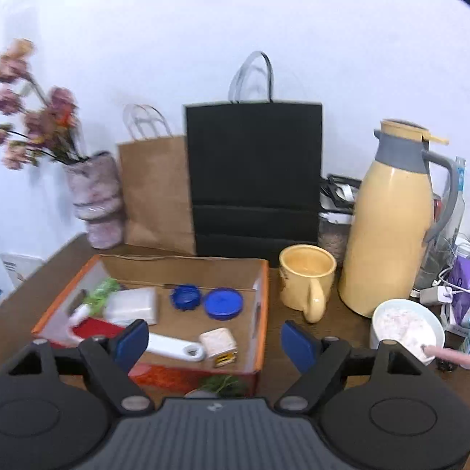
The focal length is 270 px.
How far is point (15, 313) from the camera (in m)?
0.466
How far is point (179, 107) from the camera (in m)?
0.528
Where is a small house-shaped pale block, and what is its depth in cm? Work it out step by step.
Position in the image: (219, 343)
Opposite edges: (205, 352), (235, 342)
Span in pixels = √((235 - 205)² + (352 - 342)²) = 32 px
Real span ≈ 4.2 cm
Distance = focal length × real span / span in pixels = 270 × 4.2 / 32 = 35.4 cm
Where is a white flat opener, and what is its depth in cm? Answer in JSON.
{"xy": [175, 347], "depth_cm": 35.7}
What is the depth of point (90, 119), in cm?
58.7
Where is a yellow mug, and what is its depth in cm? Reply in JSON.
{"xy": [307, 282], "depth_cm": 39.4}
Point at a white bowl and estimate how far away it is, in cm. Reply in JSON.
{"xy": [406, 327], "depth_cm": 30.3}
